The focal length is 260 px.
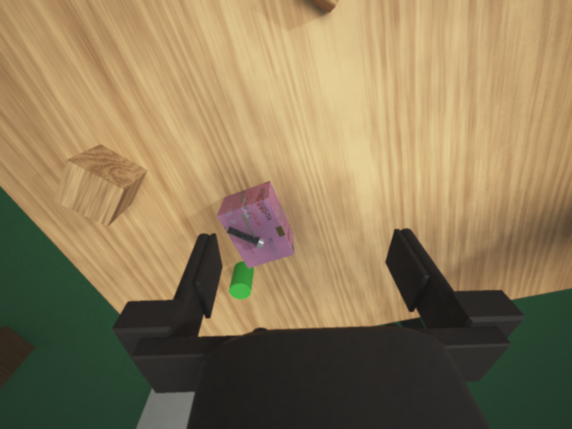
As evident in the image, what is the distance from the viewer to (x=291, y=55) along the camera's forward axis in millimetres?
223

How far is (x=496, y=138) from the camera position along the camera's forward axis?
0.263 meters

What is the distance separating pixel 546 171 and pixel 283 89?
0.297 m

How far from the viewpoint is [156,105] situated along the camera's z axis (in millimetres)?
242

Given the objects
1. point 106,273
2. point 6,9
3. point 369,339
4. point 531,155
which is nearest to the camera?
point 369,339

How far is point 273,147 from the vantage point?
10.39 inches

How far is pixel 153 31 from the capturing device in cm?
21.3

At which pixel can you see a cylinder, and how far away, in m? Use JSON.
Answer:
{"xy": [241, 281], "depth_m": 0.308}

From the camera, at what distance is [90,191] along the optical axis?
23.3cm

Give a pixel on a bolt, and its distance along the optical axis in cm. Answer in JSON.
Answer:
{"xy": [246, 237], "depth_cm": 25.8}

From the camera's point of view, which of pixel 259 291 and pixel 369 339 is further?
pixel 259 291

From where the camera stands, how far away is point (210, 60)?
225mm

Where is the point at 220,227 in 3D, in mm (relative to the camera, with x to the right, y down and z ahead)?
(-79, 16, 312)

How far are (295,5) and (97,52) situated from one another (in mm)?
171

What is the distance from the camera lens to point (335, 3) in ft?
0.598

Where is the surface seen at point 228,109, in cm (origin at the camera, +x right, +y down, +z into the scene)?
(-5.4, -9.9, 24.5)

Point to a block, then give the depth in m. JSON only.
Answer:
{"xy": [99, 184], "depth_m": 0.230}

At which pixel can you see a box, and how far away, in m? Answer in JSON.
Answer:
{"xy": [257, 222], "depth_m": 0.259}

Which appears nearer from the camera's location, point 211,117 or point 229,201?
point 211,117

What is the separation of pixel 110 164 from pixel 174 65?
0.109 m

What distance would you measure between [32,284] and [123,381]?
1138mm
